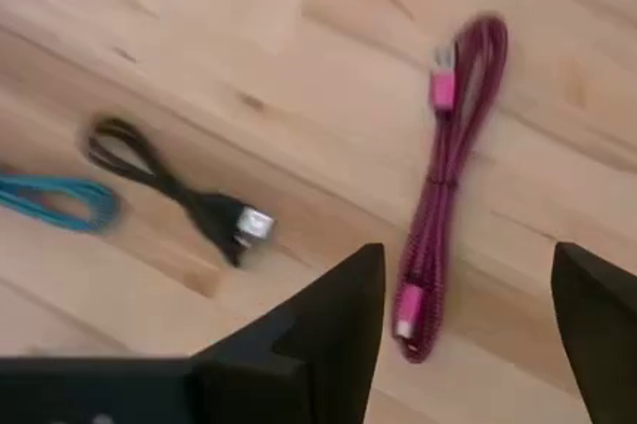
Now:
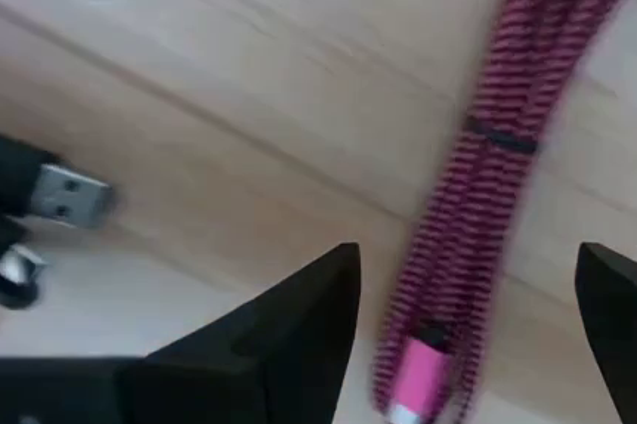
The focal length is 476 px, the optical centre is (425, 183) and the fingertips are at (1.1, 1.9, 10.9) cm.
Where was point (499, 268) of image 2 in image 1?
[448, 252]
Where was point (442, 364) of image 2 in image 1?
[422, 295]
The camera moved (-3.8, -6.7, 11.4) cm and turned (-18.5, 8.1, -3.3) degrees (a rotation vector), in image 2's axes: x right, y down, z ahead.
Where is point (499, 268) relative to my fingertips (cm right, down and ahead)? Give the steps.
Same point in image 1: (448, 252)
Lens distortion: small
Corrected for the turn = (448, 252) rotated by (18.5, -8.1, 3.3) degrees = (380, 96)
Parallax in y = 96 - 268 = -172 px
Pixels from centre = 96 - 183 = -87 px
Depth = (focal length × move down - pixels from centre × move ahead) / parallax = (476 × (-6.7) - (-87) × 11.4) / (-172) = (-3189.2 - (-991.8)) / (-172) = -2197.4 / (-172) = 12.8 cm
Right of the camera = (x - centre x) × depth / focal length = (499 - 425) × 12.8 / 476 = 2.0 cm
Down from the camera = (y - centre y) × depth / focal length = (268 - 183) × 12.8 / 476 = 2.3 cm
From the fingertips = (right, down, depth) - fingertips = (2.0, 2.3, 12.8) - (1.1, 1.9, 10.9) = (0.9, 0.4, 1.9) cm
Would the fingertips close on that exact spot? no
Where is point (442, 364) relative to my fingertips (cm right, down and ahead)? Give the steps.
Same point in image 1: (422, 295)
Lens distortion: small
Corrected for the turn = (422, 295) rotated by (18.5, -8.1, 3.3) degrees = (352, 137)
Parallax in y = 137 - 364 = -227 px
Pixels from centre = 137 - 183 = -46 px
Depth = (focal length × move down - pixels from centre × move ahead) / parallax = (476 × (-6.7) - (-46) × 11.4) / (-227) = (-3189.2 - (-524.4)) / (-227) = -2664.8 / (-227) = 11.7 cm
Right of the camera = (x - centre x) × depth / focal length = (442 - 425) × 11.7 / 476 = 0.4 cm
Down from the camera = (y - centre y) × depth / focal length = (364 - 183) × 11.7 / 476 = 4.4 cm
From the fingertips = (right, down, depth) - fingertips = (0.4, 4.4, 11.7) - (1.1, 1.9, 10.9) = (-0.7, 2.5, 0.8) cm
Would the fingertips close on that exact spot? no
